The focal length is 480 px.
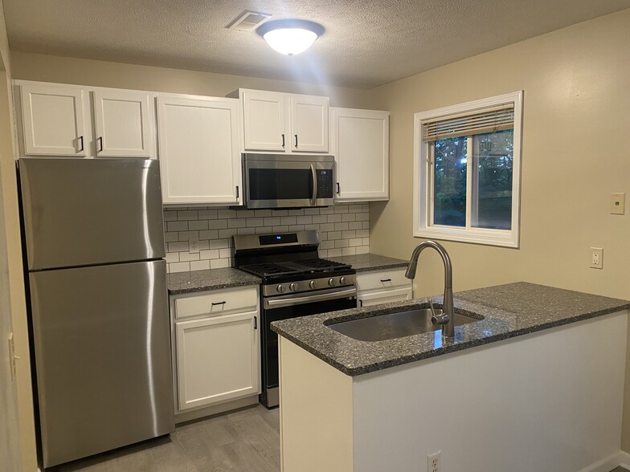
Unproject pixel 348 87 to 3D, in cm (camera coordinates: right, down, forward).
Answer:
(29, -129, 417)

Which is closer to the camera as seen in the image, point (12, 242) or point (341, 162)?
point (12, 242)

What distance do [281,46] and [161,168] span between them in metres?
1.14

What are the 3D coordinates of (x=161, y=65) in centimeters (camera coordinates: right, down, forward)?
(-107, -119, 335)

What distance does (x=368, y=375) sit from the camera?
1696 millimetres

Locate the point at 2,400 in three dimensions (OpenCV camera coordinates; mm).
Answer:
(-657, 345, 1008)

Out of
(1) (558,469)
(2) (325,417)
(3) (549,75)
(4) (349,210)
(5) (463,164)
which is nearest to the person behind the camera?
(2) (325,417)

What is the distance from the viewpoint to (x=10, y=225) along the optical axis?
237 cm

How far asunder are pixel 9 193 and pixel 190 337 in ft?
4.34

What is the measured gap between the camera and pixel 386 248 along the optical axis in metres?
4.21

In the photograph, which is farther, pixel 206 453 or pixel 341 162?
pixel 341 162

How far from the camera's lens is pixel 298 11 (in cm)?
236

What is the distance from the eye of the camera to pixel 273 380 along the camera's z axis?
3.33 meters

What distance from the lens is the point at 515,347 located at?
2.08m

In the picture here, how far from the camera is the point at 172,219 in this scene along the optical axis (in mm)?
3512

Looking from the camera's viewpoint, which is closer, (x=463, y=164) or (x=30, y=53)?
(x=30, y=53)

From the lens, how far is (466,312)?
2.33 m

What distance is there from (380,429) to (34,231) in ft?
6.38

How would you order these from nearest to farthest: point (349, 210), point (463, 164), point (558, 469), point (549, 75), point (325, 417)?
1. point (325, 417)
2. point (558, 469)
3. point (549, 75)
4. point (463, 164)
5. point (349, 210)

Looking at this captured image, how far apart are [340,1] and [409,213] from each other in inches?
79.3

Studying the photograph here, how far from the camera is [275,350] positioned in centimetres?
332

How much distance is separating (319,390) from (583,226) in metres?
1.80

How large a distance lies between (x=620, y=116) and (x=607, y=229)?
23.0 inches
